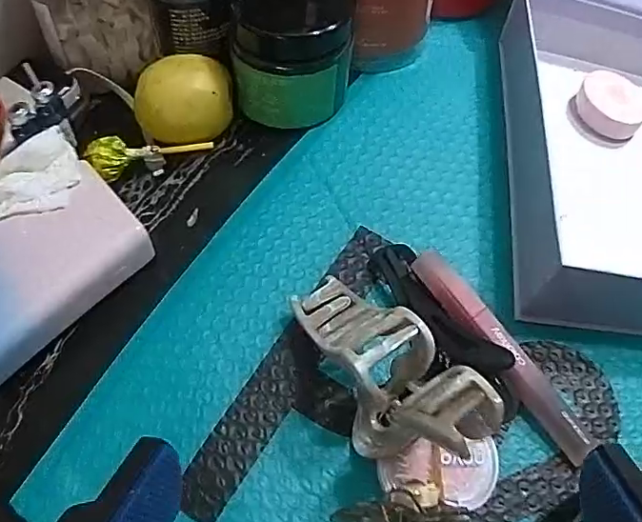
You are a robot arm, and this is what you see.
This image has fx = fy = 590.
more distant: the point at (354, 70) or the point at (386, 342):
the point at (354, 70)
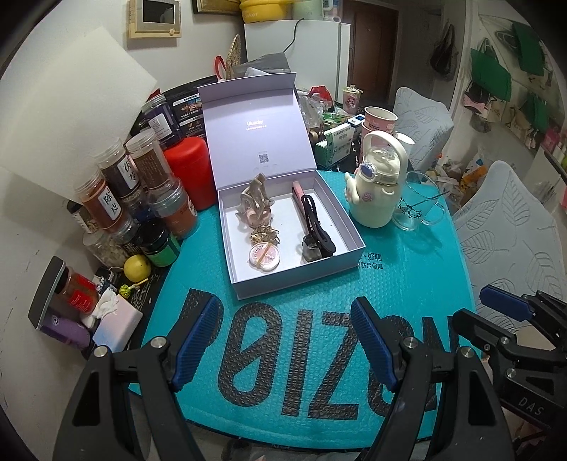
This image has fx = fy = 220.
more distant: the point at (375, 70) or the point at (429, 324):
the point at (375, 70)
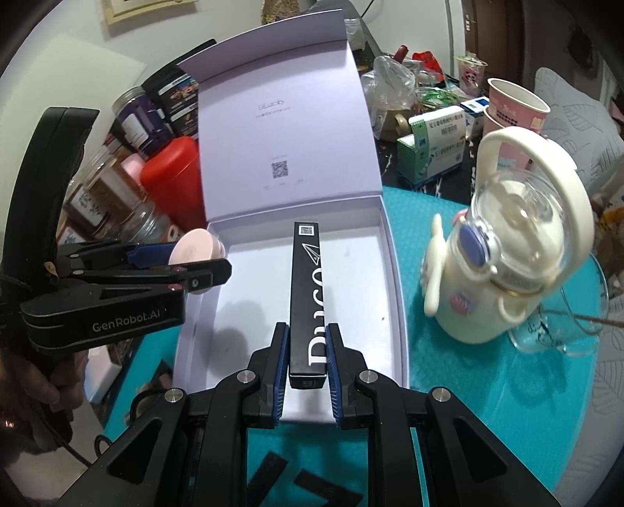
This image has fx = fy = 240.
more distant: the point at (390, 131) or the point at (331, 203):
the point at (390, 131)
